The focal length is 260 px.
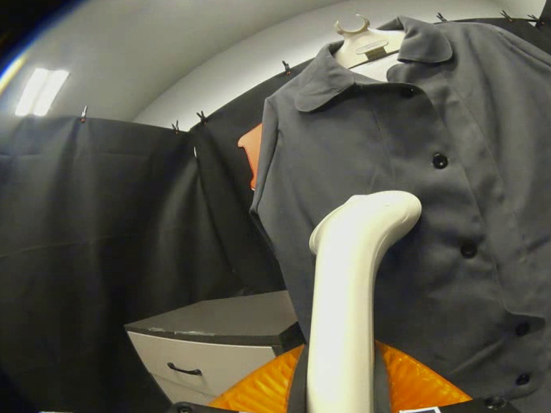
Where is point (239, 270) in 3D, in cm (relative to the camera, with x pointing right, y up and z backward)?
(-19.0, -36.3, -129.1)

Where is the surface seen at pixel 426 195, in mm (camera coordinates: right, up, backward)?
(136, 15, -213)

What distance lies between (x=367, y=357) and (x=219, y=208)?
130.9cm

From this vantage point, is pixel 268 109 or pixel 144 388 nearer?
pixel 268 109

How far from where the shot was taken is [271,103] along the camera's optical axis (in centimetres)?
39.1

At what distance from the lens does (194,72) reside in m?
2.110

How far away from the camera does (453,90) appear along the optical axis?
210 mm

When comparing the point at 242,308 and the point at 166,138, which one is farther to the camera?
the point at 166,138

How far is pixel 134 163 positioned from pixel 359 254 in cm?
128.5

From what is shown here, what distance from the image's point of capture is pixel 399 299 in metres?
0.217

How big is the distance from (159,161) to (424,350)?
4.558 ft

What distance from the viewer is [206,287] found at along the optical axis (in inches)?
45.80

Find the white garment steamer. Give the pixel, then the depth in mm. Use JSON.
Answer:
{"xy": [343, 324], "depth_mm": 105}

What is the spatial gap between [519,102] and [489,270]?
20.2cm

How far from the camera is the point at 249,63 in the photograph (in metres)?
1.746

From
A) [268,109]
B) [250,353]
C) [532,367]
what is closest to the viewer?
[532,367]

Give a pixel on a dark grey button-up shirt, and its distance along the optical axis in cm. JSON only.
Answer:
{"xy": [500, 203], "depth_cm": 16.9}

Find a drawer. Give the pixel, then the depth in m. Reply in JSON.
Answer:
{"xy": [210, 348], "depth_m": 0.372}

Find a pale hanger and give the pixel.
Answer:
(367,42)

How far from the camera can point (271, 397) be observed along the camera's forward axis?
77 mm

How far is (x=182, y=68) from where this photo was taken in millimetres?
2083
